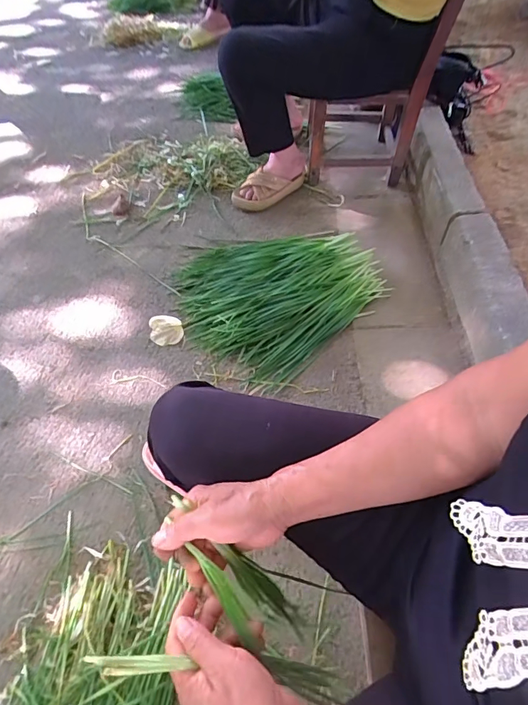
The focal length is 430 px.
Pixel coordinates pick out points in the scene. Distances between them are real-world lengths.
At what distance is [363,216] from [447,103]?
0.680 meters

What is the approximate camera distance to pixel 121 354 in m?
0.997

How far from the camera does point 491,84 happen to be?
5.689 ft

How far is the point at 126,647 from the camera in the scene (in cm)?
65.5

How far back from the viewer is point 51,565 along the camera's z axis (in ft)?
2.476

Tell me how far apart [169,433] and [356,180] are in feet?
3.869

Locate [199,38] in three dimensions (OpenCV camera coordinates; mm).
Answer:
(-335, -1633, 2241)

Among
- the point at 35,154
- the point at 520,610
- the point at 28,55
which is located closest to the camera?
the point at 520,610

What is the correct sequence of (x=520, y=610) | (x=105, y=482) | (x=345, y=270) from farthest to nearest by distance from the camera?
(x=345, y=270)
(x=105, y=482)
(x=520, y=610)

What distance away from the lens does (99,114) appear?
1.670 metres

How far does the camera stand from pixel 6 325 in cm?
105.5

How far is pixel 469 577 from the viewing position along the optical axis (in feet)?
0.877

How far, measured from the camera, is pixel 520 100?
1811 millimetres

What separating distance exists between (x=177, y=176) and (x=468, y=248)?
87.6cm

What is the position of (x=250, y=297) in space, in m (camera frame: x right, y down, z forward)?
(-0.032, -0.132, 1.031)

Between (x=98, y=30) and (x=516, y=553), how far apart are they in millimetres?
2644

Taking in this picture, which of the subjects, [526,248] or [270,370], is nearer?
[270,370]

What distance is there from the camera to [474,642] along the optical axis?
0.806 feet

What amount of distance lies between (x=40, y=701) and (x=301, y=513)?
555mm

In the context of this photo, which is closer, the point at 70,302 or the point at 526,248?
the point at 70,302

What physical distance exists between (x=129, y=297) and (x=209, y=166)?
54.3 centimetres

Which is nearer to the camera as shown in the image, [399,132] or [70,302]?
[70,302]

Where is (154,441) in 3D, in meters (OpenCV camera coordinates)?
(-0.111, 0.091, 0.440)
